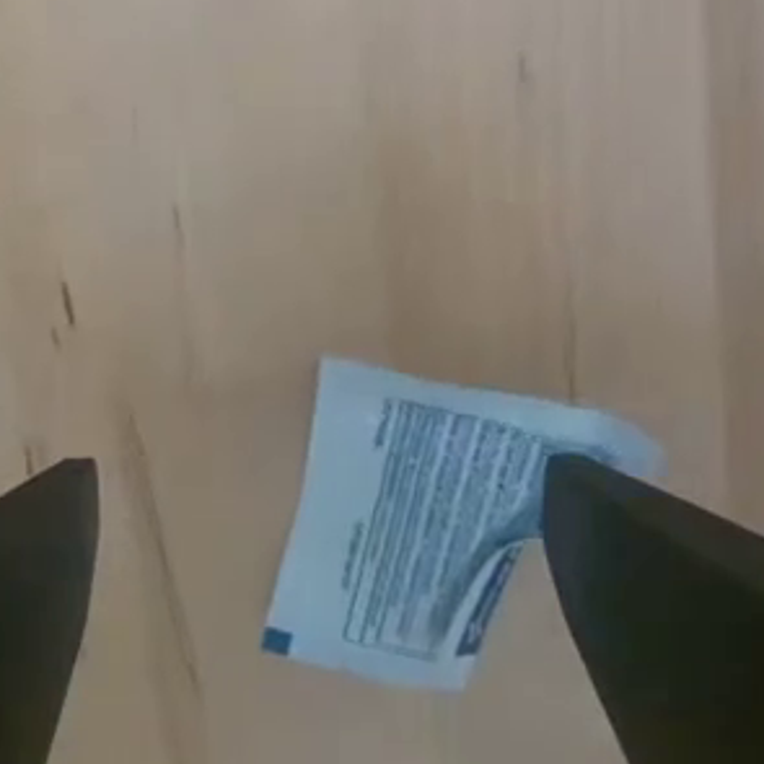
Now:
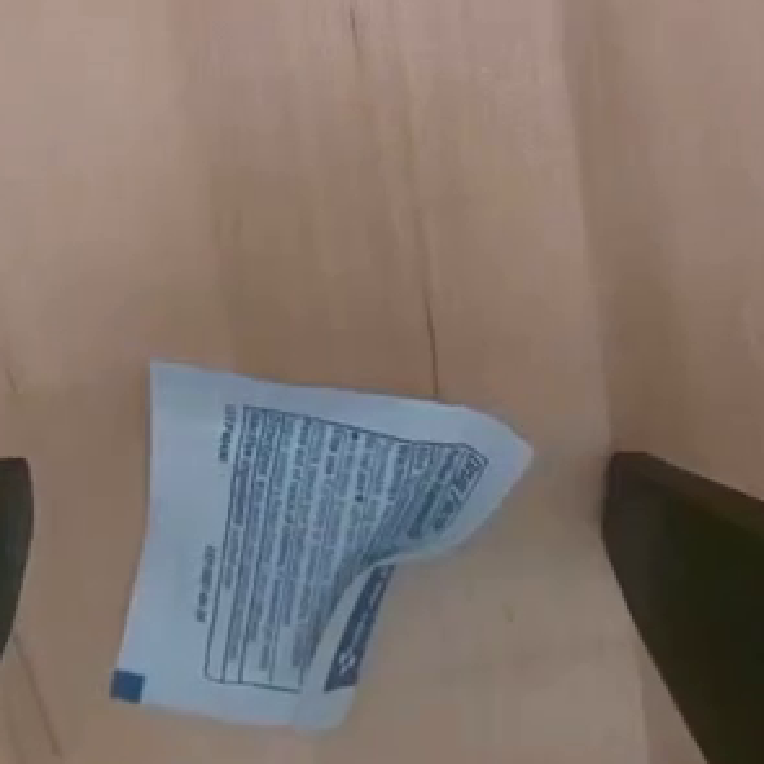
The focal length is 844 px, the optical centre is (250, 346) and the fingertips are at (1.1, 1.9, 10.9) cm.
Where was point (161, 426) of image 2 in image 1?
[323, 414]
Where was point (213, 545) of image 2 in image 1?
[362, 520]
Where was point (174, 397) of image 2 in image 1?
[339, 389]
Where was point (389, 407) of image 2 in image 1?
[533, 408]
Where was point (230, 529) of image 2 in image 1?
[379, 507]
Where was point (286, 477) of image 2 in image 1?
[436, 463]
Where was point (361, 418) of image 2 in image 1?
[507, 416]
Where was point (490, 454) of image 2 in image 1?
[624, 454]
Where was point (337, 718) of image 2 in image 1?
[462, 681]
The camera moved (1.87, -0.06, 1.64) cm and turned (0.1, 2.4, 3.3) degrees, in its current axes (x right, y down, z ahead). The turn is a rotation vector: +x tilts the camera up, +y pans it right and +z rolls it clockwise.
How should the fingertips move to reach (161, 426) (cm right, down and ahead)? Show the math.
Match in image 1: (323, 414)
Lens distortion: small
Corrected for the turn = (323, 414) rotated by (-0.1, -2.4, -3.3) degrees = (291, 412)
Disparity in x = 291 − 161 = 130 px
Pixels from centre = 291 − 250 = 41 px
Depth = (focal length × move right − pixels from centre × move ahead) / disparity = (844 × 1.87 − 41 × 1.64) / 130 = (1578.28 − 67.24) / 130 = 1511.04 / 130 = 11.6 cm
Right of the camera = (x − centre x) × depth / focal length = (161 − 250) × 11.6 / 844 = -1.2 cm
Down from the camera = (y − centre y) × depth / focal length = (426 − 346) × 11.6 / 844 = 1.1 cm
From the fingertips = (right, down, depth) − fingertips = (-1.2, 1.1, 11.6) − (1.1, 1.9, 10.9) = (-2.3, -0.8, 0.7) cm
Between the fingers? maybe
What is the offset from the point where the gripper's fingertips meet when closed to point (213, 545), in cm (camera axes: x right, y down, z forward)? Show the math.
Match in image 1: (362, 520)
Lens distortion: small
Corrected for the turn = (362, 520) rotated by (-0.1, -2.4, -3.3) degrees = (336, 515)
Disparity in x = 336 − 213 = 123 px
Pixels from centre = 336 − 250 = 86 px
Depth = (focal length × move right − pixels from centre × move ahead) / disparity = (844 × 1.87 − 86 × 1.64) / 123 = (1578.28 − 141.04) / 123 = 1437.24 / 123 = 11.7 cm
Right of the camera = (x − centre x) × depth / focal length = (213 − 250) × 11.7 / 844 = -0.5 cm
Down from the camera = (y − centre y) × depth / focal length = (545 − 346) × 11.7 / 844 = 2.8 cm
From the fingertips = (right, down, depth) − fingertips = (-0.5, 2.8, 11.7) − (1.1, 1.9, 10.9) = (-1.6, 0.9, 0.8) cm
Between the fingers? maybe
